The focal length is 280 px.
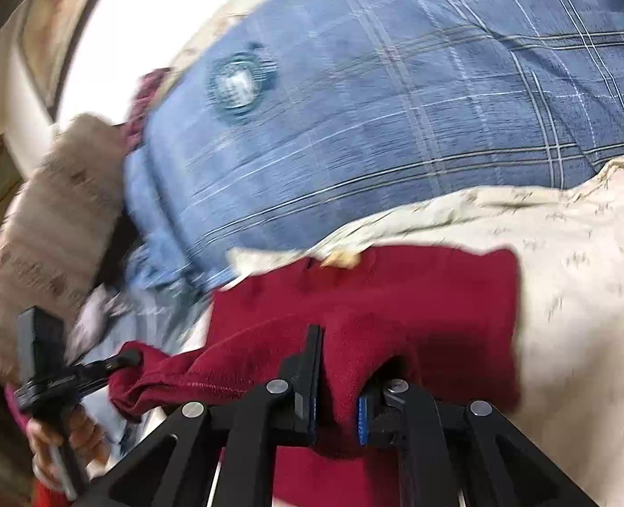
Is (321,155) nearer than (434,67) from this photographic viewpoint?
No

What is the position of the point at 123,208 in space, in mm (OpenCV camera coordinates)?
(-563, -136, 670)

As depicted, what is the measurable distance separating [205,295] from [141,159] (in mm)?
406

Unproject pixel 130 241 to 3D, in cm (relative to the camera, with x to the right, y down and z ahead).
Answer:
(-54.5, -4.0, 69.5)

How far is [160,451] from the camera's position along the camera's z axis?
0.049 meters

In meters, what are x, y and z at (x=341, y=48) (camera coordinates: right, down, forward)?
(0.037, -0.296, 0.314)

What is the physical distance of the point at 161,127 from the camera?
1.779ft

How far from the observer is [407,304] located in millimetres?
238

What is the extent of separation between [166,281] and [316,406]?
0.684m

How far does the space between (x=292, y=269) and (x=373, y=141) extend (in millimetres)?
219

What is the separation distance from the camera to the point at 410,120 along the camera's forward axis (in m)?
0.315

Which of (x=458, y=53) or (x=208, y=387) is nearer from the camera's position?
(x=208, y=387)

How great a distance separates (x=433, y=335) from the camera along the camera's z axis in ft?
0.638

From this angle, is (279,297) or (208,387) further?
(279,297)

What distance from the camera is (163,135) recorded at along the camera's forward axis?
1.794ft

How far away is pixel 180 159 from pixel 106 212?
316 millimetres

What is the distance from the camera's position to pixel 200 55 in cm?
42.5

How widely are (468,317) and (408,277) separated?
0.090 m

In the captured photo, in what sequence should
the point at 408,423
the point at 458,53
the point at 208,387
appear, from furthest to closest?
the point at 458,53
the point at 208,387
the point at 408,423

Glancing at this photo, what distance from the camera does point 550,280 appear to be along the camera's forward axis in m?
0.172

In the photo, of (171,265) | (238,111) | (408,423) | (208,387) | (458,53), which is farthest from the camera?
(171,265)

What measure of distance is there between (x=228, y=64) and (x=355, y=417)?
0.546 meters

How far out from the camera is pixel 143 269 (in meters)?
0.656
